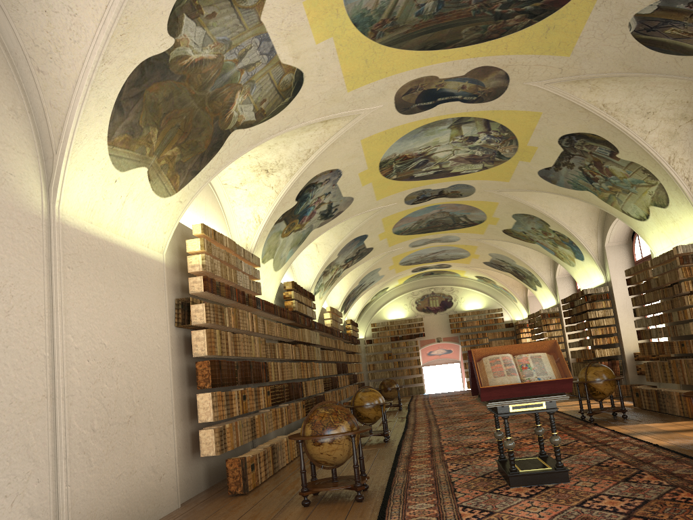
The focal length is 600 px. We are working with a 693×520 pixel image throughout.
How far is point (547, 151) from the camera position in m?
15.9

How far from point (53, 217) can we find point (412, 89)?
7815mm

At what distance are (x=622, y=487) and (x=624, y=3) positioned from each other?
23.8 feet

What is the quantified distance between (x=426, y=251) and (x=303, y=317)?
1259 centimetres

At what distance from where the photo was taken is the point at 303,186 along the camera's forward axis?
1487 centimetres

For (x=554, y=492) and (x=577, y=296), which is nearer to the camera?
(x=554, y=492)

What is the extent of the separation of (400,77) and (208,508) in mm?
8540

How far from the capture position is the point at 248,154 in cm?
1317

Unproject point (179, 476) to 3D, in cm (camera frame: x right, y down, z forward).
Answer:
(-279, 342, 1005)

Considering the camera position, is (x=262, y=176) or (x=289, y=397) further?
(x=289, y=397)

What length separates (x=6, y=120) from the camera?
6.71 m

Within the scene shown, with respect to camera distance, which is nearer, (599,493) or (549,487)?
(599,493)

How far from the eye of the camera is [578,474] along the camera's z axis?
8666 mm

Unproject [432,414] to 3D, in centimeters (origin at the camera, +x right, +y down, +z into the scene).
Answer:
(315, 518, 2188)

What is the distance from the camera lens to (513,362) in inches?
337

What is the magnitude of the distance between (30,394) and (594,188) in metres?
15.3

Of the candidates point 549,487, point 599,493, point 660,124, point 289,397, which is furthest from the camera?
point 289,397

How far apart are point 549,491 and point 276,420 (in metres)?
7.91

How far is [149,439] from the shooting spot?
896cm

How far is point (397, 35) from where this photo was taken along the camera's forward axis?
10.3 meters

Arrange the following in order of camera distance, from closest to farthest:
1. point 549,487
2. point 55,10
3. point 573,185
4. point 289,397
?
point 55,10
point 549,487
point 289,397
point 573,185

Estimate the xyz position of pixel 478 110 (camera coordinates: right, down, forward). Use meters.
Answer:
(3.05, -3.75, 13.89)

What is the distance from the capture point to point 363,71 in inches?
439
